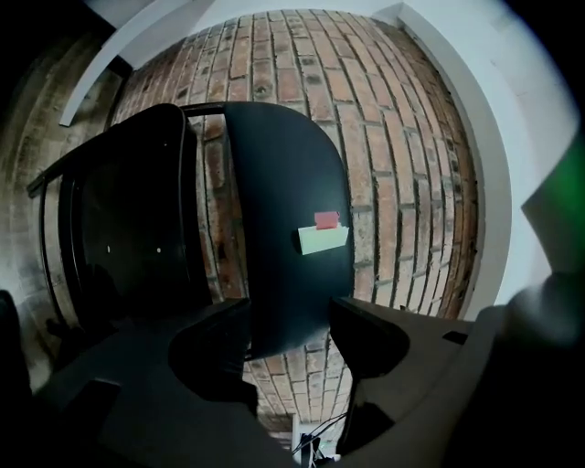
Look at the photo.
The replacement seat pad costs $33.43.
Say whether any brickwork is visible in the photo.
Yes, it is.

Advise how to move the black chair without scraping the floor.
Lift it, don't drag it.

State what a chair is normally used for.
It is normally used for sitting on.

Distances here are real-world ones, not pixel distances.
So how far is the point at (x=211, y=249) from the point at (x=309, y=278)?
20.8 cm

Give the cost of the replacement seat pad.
$33.43

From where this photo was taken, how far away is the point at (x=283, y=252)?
19.5 cm

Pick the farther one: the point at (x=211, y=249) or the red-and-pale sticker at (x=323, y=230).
the point at (x=211, y=249)

